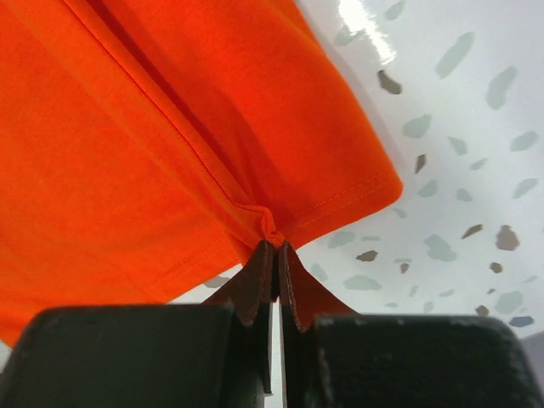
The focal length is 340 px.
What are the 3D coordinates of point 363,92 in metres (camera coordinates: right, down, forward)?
(0.039, -0.054, 0.153)

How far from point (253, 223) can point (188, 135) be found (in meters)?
0.051

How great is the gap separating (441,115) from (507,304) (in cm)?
14.9

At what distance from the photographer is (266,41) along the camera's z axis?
14.0cm

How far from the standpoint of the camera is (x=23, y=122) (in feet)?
0.546

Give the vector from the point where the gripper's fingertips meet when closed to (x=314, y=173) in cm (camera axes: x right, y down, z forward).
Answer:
(2.0, -3.6, 2.0)

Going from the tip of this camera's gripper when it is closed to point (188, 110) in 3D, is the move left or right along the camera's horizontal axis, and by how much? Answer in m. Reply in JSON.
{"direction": "left", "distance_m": 0.041}

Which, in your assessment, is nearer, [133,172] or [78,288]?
[133,172]

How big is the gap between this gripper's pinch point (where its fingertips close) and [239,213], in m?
0.027

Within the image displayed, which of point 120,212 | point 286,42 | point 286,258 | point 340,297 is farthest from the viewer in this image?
point 340,297

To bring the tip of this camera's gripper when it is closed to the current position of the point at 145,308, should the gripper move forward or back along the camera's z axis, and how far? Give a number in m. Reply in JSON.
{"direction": "back", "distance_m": 0.116}

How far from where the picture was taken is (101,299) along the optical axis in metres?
0.234

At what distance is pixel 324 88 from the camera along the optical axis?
14.8cm

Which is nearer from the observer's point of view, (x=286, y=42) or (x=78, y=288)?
(x=286, y=42)

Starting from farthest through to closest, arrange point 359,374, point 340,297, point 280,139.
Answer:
point 340,297
point 280,139
point 359,374

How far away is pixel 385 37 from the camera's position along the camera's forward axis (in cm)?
14.0

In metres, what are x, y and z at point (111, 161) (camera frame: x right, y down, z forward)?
(-0.088, -0.025, 0.176)

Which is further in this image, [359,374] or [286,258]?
[286,258]

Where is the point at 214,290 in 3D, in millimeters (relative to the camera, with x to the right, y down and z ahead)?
(-44, 56, 231)

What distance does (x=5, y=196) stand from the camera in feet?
0.626

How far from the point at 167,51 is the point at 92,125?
5.6 cm

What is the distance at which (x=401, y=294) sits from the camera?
0.223 meters

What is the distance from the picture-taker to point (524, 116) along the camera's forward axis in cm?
15.4

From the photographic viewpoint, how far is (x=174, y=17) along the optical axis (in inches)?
5.41

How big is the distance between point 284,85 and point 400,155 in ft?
0.225

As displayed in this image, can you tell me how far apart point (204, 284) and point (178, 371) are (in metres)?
0.204
